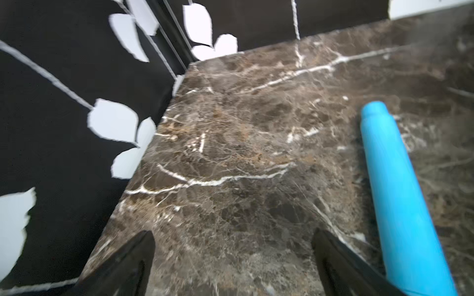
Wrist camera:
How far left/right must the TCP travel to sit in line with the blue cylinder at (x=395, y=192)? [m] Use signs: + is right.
0.136

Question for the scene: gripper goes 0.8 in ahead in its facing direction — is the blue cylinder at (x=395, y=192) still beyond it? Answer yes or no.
Yes.

